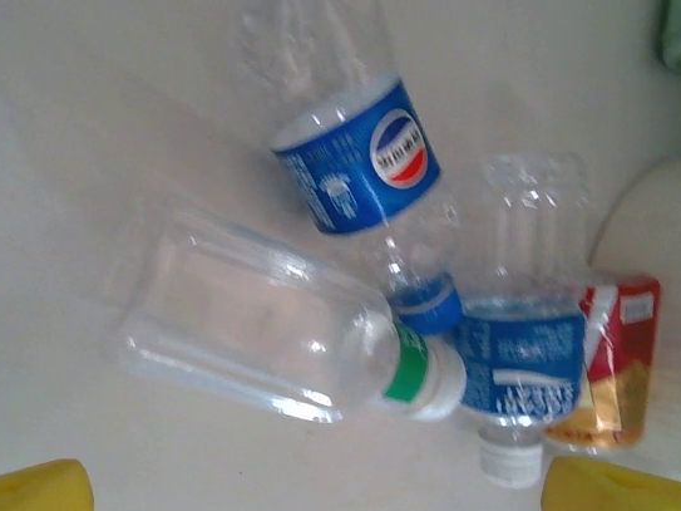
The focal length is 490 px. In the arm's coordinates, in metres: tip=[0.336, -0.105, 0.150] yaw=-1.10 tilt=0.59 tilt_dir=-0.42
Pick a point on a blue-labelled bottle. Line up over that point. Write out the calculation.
Blue-labelled bottle: at (521, 364)
Where the gripper would land: (173, 362)
Offset right in the image ≈ 0.139 m
Offset up in the image ≈ -0.005 m
Image right, in the arm's axes = (cos(yaw), sin(yaw)) = (cos(-1.10), sin(-1.10)) = (0.454, -0.891)
Image up, in the arm's axes = (-sin(yaw), cos(yaw)) = (0.891, 0.454)
Move = offset right × image right + offset up × image up = 0.139 × (0.454, -0.891) + (-0.005) × (0.891, 0.454) = (0.059, -0.126) m
Target = tip + move = (0.336, -0.105) + (0.059, -0.126) = (0.395, -0.231) m
Length of the move = √(0.059² + (-0.126)²) = 0.139 m
Lined up before the move (within 0.02 m)? 0.139 ≥ 0.02, so no
